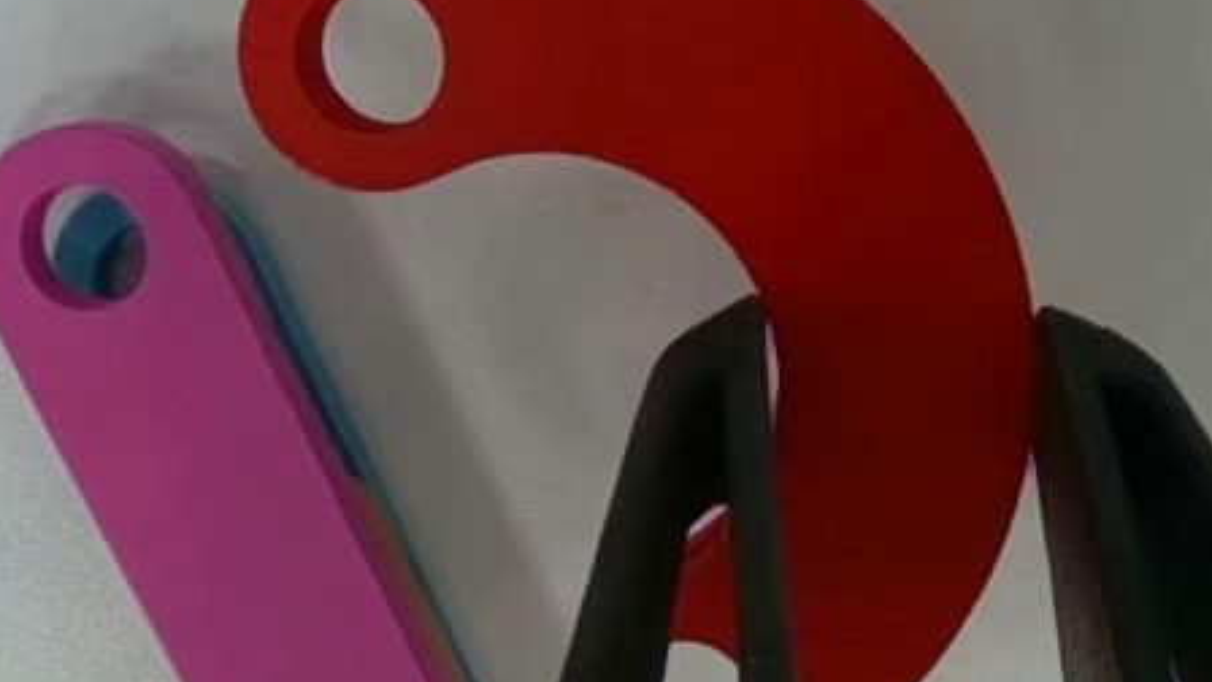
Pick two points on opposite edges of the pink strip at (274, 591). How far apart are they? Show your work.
Actual size ≈ 2.1 cm
Opposite edges: (166, 648), (391, 530)
Size in pixels = √((391 - 166)² + (648 - 530)²) = 254 px
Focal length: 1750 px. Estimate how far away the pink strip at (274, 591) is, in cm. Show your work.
Depth = focal length · actual size / size in pixels = 1750 · 2.1 / 254 = 14.5 cm
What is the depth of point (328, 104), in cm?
13.7
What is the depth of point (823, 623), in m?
0.133
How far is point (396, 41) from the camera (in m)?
0.140
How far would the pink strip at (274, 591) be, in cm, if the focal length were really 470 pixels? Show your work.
Depth = focal length · actual size / size in pixels = 470 · 2.1 / 254 = 3.9 cm
